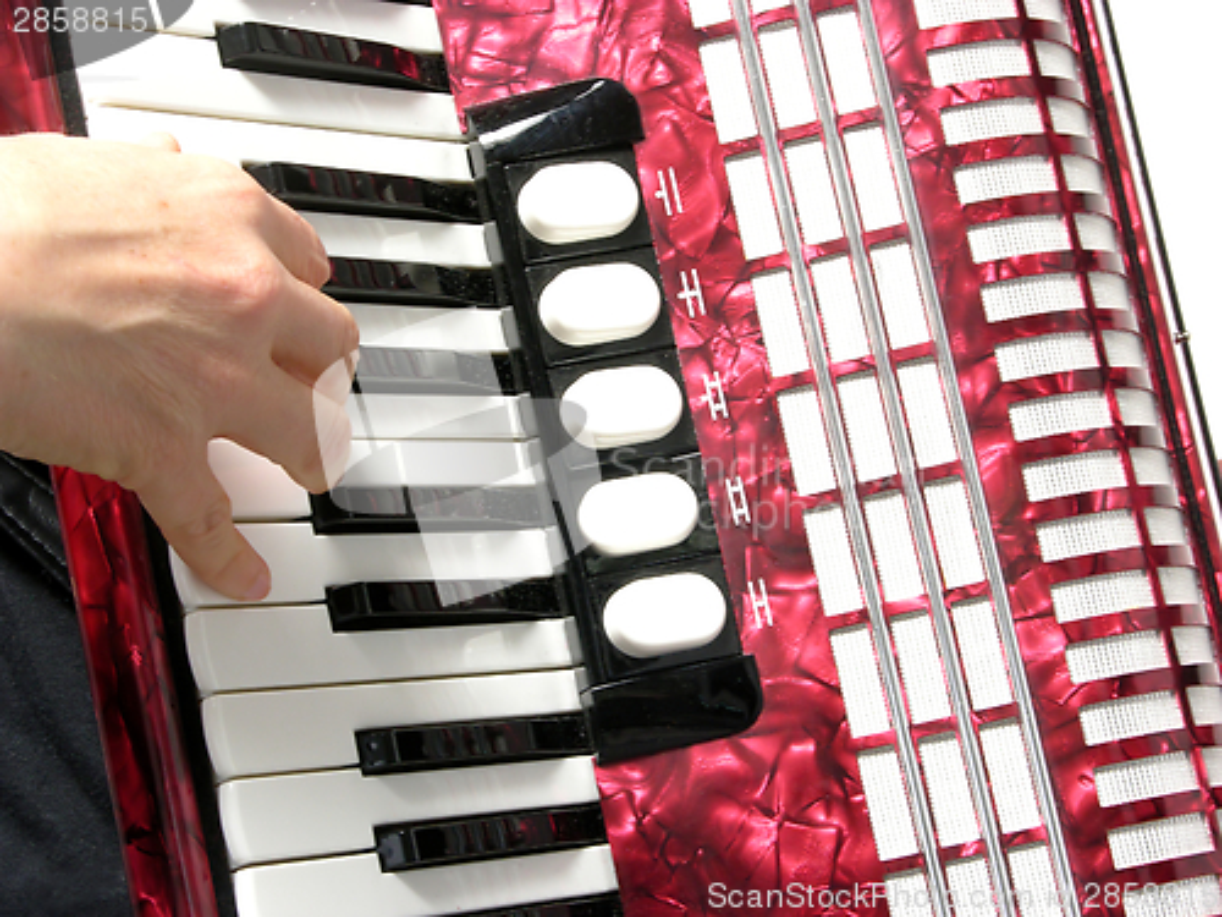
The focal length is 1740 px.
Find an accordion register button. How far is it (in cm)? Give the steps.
Location: (578, 201)
Edges: (519, 209), (639, 194)
Size in the image = √((639 - 519)² + (209 - 194)²) = 121 px
Real size ≈ 2.8 cm
Distance from the camera = focal length × real size / size in the image = 1740 × 2.8 / 121 = 40.3 cm
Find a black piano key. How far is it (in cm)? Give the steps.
Location: (428, 509)
Edges: (311, 514), (548, 507)
Size in the image = √((548 - 311)² + (514 - 507)²) = 237 px
Real size ≈ 5.5 cm
Distance from the camera = focal length × real size / size in the image = 1740 × 5.5 / 237 = 40.4 cm
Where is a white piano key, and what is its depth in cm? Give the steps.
Location: (377, 558)
Edges: (177, 573), (563, 553)
Size in the image = √((563 - 177)² + (573 - 553)²) = 387 px
Real size ≈ 8.9 cm
Distance from the camera = focal length × real size / size in the image = 1740 × 8.9 / 387 = 40.0 cm
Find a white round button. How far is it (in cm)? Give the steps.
Location: (639, 514)
Edges: (578, 524), (697, 504)
Size in the image = √((697 - 578)² + (524 - 504)²) = 121 px
Real size ≈ 2.8 cm
Distance from the camera = focal length × real size / size in the image = 1740 × 2.8 / 121 = 40.3 cm
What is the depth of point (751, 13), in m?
0.416
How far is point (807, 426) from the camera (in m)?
0.408
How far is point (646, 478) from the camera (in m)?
0.402
